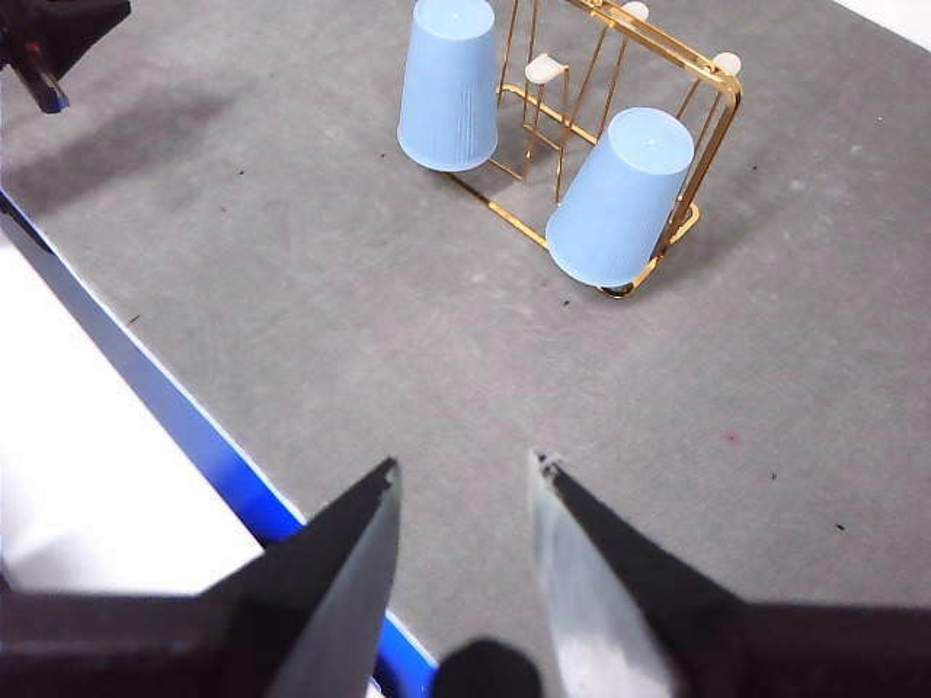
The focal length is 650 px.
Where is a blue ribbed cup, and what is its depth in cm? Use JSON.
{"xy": [447, 130], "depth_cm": 49.3}
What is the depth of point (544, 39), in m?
0.67
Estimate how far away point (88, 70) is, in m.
0.60
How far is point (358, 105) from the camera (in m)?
0.60
